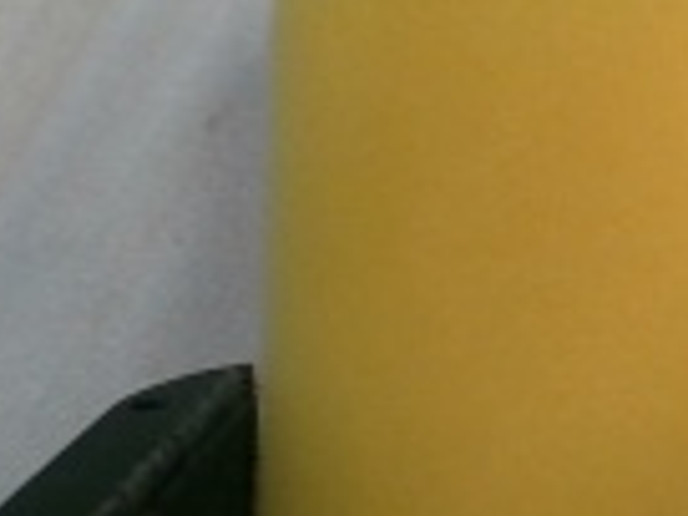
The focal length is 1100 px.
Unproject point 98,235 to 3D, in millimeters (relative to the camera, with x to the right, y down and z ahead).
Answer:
(-26, -2, 133)

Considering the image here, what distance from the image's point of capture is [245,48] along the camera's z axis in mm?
133

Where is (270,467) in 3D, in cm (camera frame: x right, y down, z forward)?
(-0.5, 1.7, 9.0)

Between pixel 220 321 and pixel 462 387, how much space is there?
0.174 feet

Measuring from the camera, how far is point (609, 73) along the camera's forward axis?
0.080 metres

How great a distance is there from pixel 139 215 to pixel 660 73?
70mm

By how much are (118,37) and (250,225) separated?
0.087 feet

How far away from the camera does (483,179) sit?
0.081 meters

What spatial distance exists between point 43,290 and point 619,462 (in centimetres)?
7.7

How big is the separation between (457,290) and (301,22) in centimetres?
2.5

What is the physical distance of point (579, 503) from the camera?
77mm

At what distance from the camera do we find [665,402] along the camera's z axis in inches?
3.01

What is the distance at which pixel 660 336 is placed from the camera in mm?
77

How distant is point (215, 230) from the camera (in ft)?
0.428

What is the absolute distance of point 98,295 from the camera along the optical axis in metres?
0.131

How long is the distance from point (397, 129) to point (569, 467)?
2.8cm

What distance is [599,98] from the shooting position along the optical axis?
0.080 metres

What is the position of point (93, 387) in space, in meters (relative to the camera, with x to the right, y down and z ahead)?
(-0.027, 0.015, 0.130)
